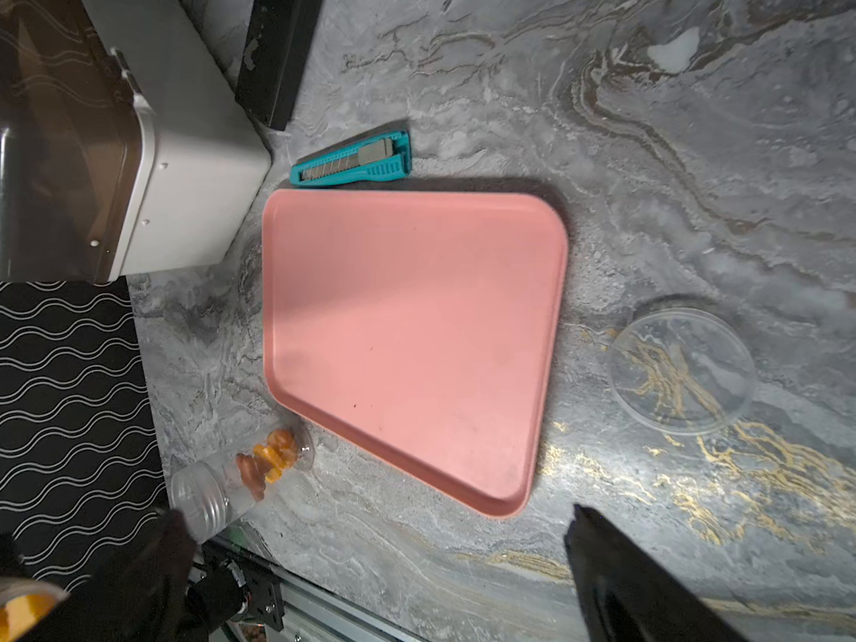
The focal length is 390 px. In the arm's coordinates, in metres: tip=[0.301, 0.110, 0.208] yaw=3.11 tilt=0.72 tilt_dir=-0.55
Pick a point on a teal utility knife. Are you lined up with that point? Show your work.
Teal utility knife: at (352, 160)
Spot straight below the gripper: (570, 363)
Gap right in the picture ~ -0.177 m
Gap up in the picture ~ 0.139 m
Picture right, in the arm's axes = (cos(yaw), sin(yaw)) = (cos(3.11), sin(3.11)) = (-1.000, 0.032)
Picture up, in the arm's axes = (-sin(yaw), cos(yaw)) = (-0.032, -1.000)
Move = gap right * picture right + gap up * picture up = -0.177 * (-1.000, 0.032) + 0.139 * (-0.032, -1.000) = (0.173, -0.145) m
Goal = tip + move = (0.301, 0.110) + (0.173, -0.145) = (0.474, -0.035) m
Length of the move = sqrt(0.173**2 + (-0.145)**2) = 0.226 m
Lined up (within 0.02 m)? 0.226 >= 0.02, so no
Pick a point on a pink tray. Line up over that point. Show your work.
Pink tray: at (415, 310)
Spot straight below the gripper: (570, 363)
Gap right in the picture ~ -0.120 m
Gap up in the picture ~ 0.023 m
Picture right, in the arm's axes = (cos(yaw), sin(yaw)) = (cos(3.11), sin(3.11)) = (-1.000, 0.032)
Picture up, in the arm's axes = (-sin(yaw), cos(yaw)) = (-0.032, -1.000)
Move = gap right * picture right + gap up * picture up = -0.120 * (-1.000, 0.032) + 0.023 * (-0.032, -1.000) = (0.119, -0.027) m
Goal = tip + move = (0.301, 0.110) + (0.119, -0.027) = (0.420, 0.083) m
Length of the move = sqrt(0.119**2 + (-0.027)**2) = 0.122 m
Lined up before moving (within 0.02 m)? 0.122 >= 0.02, so no
